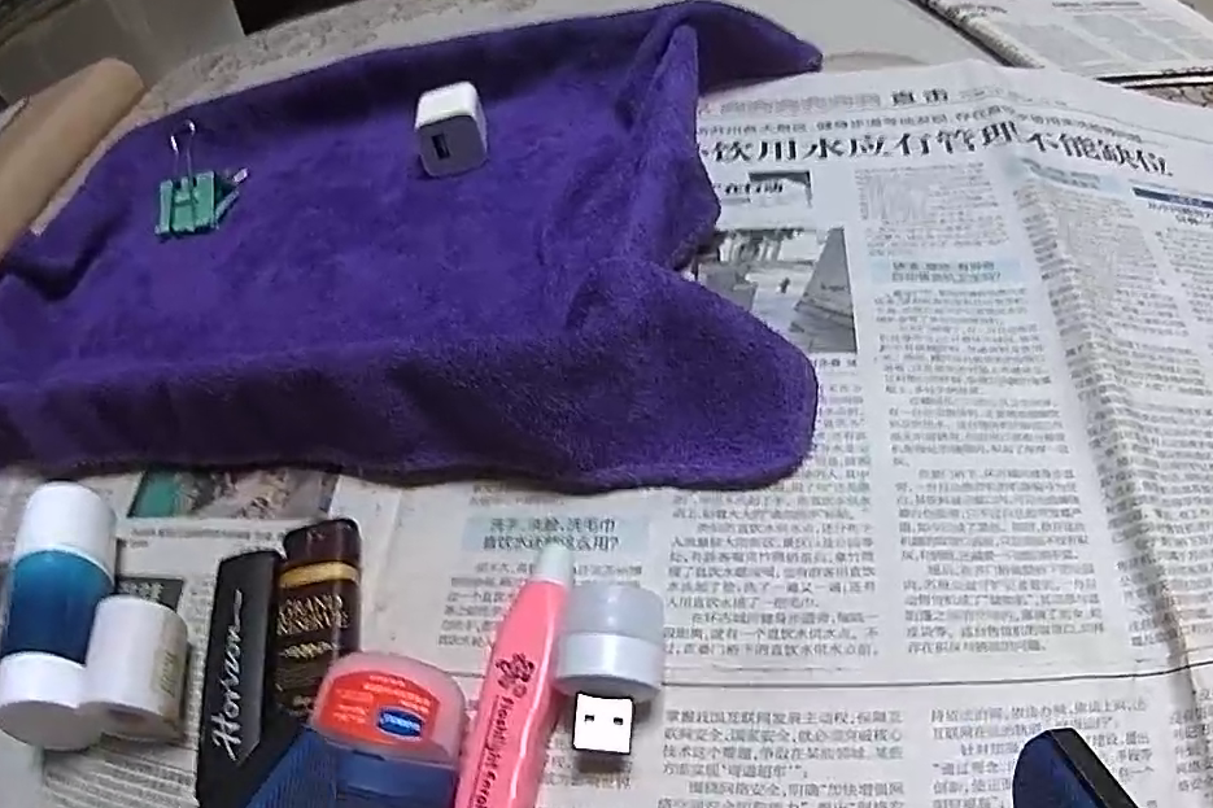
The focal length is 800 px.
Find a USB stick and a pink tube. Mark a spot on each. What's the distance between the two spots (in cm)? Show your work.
USB stick: pixel (607, 667), depth ≈ 15.5 cm
Pink tube: pixel (504, 733), depth ≈ 15.9 cm
Gap in the image plane ≈ 2.7 cm
Depth gap = 15.9 − 15.5 = 0.4 cm
Total distance = √(gap in the image plane² + depth gap²) = √(2.7² + 0.4²) = 2.7 cm
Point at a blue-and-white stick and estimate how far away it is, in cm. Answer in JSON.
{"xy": [56, 610], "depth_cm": 17.2}
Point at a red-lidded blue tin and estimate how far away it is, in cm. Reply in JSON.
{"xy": [385, 733], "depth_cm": 15.1}
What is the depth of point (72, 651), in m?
0.171
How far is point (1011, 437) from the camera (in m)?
0.196
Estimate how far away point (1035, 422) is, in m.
0.198
